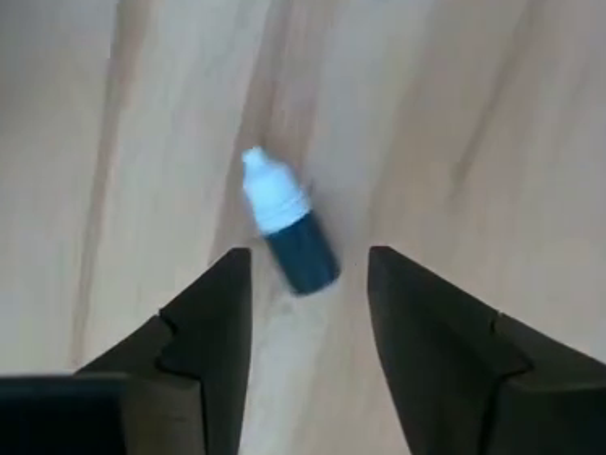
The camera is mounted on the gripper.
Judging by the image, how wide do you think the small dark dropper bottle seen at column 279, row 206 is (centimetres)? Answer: Maybe 1.7 cm.
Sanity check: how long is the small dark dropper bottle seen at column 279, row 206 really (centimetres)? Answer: Approximately 5.2 cm.
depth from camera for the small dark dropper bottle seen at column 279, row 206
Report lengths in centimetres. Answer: Close to 16.3 cm.
